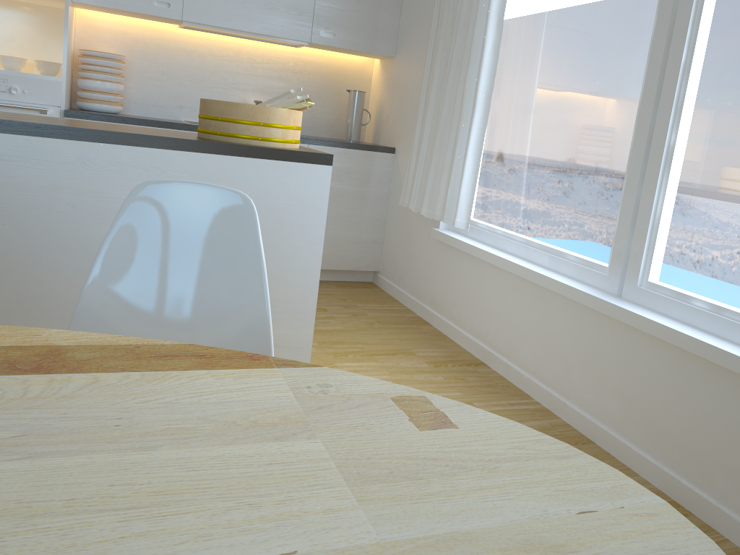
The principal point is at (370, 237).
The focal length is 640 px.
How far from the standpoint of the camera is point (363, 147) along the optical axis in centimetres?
419

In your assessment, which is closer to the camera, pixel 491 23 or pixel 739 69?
pixel 739 69

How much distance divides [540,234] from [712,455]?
1.22 metres

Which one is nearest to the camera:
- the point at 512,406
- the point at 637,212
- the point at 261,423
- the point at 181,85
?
the point at 261,423

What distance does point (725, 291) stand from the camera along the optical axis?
2.05m

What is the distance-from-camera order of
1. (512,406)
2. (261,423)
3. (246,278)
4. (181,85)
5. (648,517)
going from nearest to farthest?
(648,517), (261,423), (246,278), (512,406), (181,85)

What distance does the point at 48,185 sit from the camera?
194 cm

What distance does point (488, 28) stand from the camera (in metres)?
3.14

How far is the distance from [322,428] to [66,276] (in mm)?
1585

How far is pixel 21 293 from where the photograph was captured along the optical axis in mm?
1968

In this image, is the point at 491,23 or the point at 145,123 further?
the point at 145,123

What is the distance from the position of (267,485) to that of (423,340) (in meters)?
2.83

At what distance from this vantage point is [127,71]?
4125 mm

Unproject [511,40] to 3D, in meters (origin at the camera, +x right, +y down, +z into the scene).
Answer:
(0.72, -0.99, 3.24)

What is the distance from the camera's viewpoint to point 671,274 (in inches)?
88.4

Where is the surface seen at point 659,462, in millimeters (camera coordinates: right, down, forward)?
(968, 752, 2139)

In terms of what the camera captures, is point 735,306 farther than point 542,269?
No

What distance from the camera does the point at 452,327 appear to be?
11.3 ft

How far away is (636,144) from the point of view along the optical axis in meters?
2.38

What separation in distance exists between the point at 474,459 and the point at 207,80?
4.05 metres

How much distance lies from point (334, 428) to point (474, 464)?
0.16 metres

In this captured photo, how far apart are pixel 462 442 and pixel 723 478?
1620mm

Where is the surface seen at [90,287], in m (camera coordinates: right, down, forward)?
(-0.57, 0.10, 1.30)
